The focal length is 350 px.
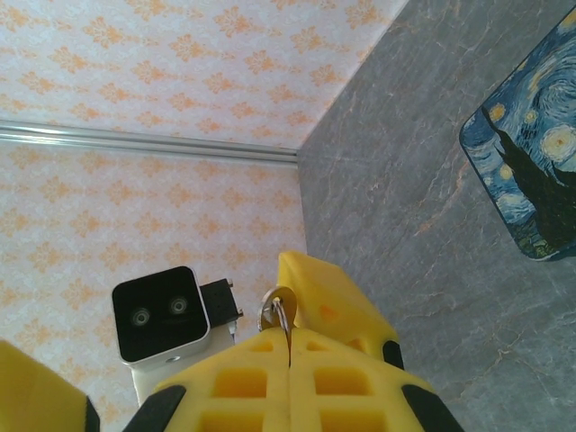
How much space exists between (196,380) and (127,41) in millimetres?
624

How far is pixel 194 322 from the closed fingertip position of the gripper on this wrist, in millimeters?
92

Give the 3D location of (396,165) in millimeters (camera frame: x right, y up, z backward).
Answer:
(150, 69, -505)

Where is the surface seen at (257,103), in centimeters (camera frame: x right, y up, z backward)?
(-7.0, 22.7, -72.6)

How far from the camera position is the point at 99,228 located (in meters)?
0.72

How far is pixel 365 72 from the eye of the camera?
0.59m

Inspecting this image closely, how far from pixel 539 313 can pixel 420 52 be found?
342 mm

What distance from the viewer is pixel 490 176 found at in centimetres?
27.3

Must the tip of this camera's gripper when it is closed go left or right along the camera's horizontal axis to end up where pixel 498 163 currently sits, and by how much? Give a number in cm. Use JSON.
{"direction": "right", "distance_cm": 15.7}

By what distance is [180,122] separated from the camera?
767mm

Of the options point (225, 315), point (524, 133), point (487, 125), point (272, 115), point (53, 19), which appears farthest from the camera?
point (272, 115)

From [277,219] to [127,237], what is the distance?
33.9cm

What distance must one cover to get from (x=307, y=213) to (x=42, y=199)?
1.802ft

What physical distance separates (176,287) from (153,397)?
123mm

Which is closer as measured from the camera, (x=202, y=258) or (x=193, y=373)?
(x=193, y=373)

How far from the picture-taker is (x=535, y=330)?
31.0 centimetres

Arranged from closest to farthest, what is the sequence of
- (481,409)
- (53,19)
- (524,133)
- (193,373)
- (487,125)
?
(193,373)
(524,133)
(487,125)
(481,409)
(53,19)

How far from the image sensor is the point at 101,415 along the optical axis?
61.9 cm

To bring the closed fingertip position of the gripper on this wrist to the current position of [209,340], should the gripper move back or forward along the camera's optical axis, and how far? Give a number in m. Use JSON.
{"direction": "forward", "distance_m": 0.079}

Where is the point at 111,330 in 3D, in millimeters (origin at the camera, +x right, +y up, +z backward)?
(-346, -225, -668)

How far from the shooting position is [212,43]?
571 mm

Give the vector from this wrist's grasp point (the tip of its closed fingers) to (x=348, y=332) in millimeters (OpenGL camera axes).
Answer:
(16, 2, -4)

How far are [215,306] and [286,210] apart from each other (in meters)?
0.71

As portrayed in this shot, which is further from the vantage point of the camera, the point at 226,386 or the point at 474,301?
the point at 474,301

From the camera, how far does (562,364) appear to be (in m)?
0.29

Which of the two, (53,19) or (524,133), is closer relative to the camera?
(524,133)

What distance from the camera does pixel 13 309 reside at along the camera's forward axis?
63.0 centimetres
